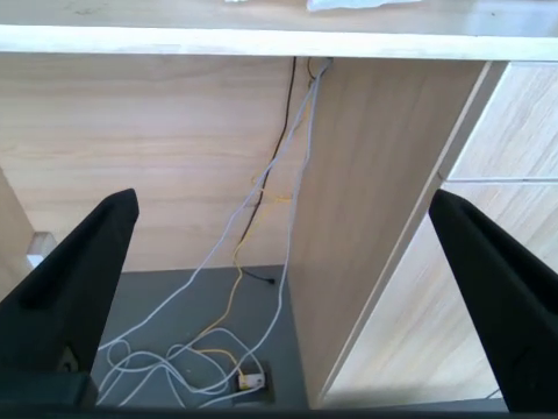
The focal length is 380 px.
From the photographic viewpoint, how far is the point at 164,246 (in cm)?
106.3

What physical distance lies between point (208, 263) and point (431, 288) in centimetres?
72.3

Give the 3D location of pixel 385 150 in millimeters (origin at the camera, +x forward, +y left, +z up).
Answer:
(524, -141, 77)

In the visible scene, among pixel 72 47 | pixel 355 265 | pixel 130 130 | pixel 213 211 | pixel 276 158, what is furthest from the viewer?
pixel 213 211

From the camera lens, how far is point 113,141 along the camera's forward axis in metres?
0.802

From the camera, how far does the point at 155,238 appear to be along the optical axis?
1034 mm

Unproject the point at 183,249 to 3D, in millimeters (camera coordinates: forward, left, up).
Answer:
(1086, 275, -117)

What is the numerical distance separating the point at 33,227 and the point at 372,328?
2.671ft

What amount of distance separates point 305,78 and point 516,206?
449mm

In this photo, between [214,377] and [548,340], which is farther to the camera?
[214,377]

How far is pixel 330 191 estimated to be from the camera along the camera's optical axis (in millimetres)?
737

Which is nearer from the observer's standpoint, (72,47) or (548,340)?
(548,340)

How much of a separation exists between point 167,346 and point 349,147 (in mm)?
705

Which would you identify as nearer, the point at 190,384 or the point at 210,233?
the point at 190,384

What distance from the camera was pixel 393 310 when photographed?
1.933 feet

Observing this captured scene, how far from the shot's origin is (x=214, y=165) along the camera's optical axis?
887 millimetres

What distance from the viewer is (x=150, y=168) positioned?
86.7cm

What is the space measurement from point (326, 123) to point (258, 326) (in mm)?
587

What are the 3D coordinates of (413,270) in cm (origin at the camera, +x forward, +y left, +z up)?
(52.8, -18.1, -8.4)

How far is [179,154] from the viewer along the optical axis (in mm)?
852

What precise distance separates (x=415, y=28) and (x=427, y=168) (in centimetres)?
16.7

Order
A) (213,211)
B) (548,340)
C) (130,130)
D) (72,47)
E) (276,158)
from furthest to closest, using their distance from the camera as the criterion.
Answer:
(213,211) > (276,158) > (130,130) > (72,47) > (548,340)

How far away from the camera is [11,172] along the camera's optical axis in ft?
2.666
